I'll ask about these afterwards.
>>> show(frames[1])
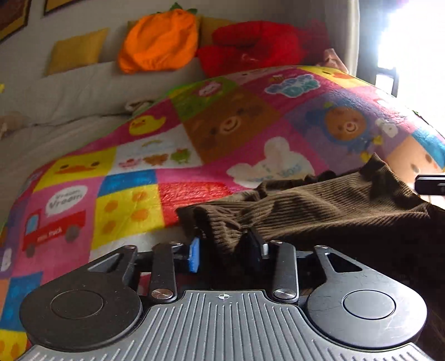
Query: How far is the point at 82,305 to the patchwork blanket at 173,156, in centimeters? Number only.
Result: 42.2
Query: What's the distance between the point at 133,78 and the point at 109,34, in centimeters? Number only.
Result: 45.3
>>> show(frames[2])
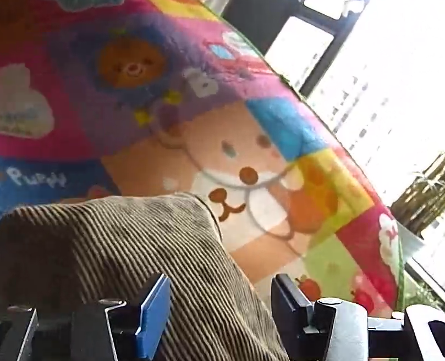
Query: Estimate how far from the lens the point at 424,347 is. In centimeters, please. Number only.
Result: 7.3
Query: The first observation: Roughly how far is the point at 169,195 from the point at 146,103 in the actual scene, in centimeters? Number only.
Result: 60.3
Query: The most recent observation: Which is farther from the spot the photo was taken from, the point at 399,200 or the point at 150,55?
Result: point at 399,200
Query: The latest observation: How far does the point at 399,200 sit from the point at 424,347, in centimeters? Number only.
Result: 199.4
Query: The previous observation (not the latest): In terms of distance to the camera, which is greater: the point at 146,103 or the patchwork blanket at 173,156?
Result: point at 146,103
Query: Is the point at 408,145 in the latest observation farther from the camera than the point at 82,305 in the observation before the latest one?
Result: Yes
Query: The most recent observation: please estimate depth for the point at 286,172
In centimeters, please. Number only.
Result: 48.0
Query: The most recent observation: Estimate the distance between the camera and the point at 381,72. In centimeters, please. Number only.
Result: 254.0
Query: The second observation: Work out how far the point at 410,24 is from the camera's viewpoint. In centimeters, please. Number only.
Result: 233.2
